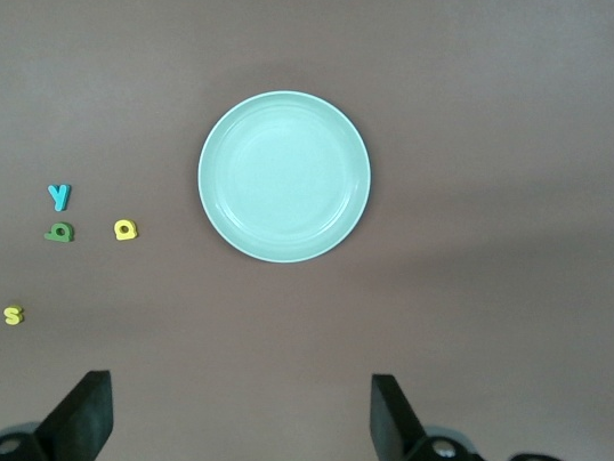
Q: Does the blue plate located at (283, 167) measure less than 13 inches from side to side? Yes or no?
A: Yes.
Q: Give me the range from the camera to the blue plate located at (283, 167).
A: Its depth is about 526 millimeters.
